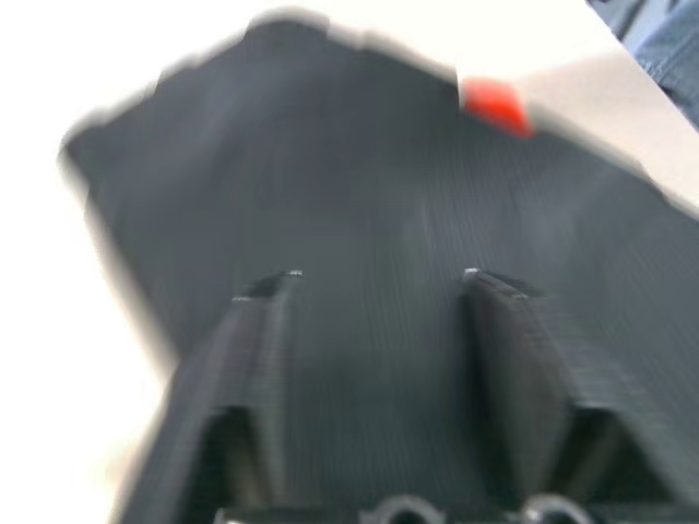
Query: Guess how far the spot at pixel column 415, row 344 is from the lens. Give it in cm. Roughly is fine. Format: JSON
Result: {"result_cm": 10}
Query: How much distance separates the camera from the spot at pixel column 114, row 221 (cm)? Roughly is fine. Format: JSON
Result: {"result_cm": 16}
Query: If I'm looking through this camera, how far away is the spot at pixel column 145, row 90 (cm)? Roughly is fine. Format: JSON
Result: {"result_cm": 20}
